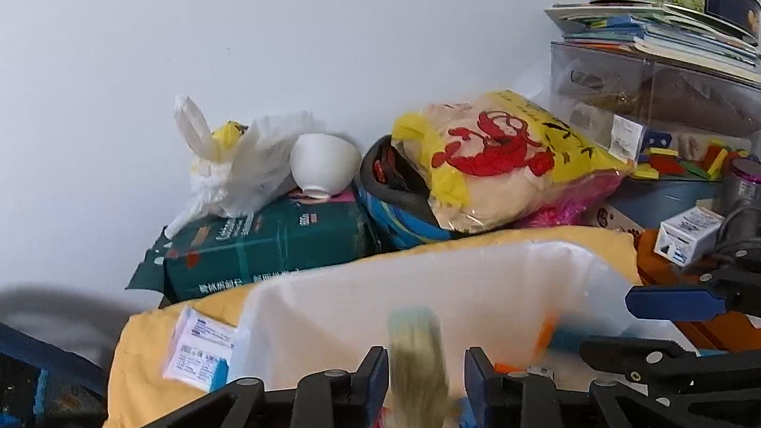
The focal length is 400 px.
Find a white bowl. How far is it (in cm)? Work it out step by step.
Position in the image: (323, 165)
Opposite edges: (289, 157), (354, 176)
Size in pixels = sqrt((354 - 289)**2 + (176 - 157)**2) = 68 px
Physical size ~ 8.8 cm
Depth = focal length * physical size / size in pixels = 400 * 8.8 / 68 = 51.8 cm
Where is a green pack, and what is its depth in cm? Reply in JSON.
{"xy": [267, 245], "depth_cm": 43.0}
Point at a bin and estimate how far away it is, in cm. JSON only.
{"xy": [480, 261], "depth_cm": 30.2}
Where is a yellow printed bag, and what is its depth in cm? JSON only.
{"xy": [507, 154], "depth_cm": 39.8}
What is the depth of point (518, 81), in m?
0.587
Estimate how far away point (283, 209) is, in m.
0.486
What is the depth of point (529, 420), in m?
0.079
